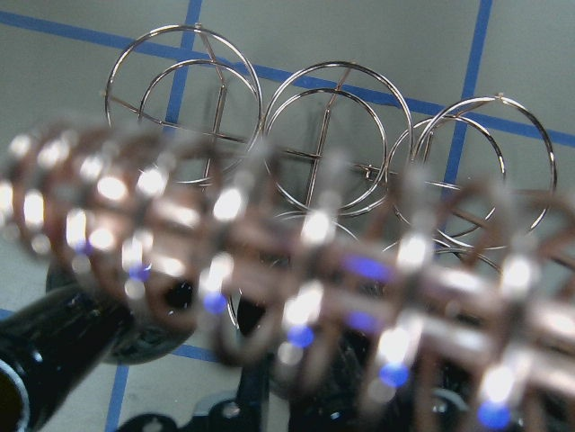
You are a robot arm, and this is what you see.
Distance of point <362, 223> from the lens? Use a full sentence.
Point <362, 223> sits 348 millimetres from the camera.
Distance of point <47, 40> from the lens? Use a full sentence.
Point <47, 40> sits 335 millimetres from the camera.
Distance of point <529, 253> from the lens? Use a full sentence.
Point <529, 253> sits 111 millimetres from the camera.
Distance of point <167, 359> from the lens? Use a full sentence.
Point <167, 359> sits 348 millimetres from the camera.
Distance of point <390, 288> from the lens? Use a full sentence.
Point <390, 288> sits 89 millimetres from the camera.
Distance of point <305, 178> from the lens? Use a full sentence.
Point <305, 178> sits 345 millimetres from the camera.
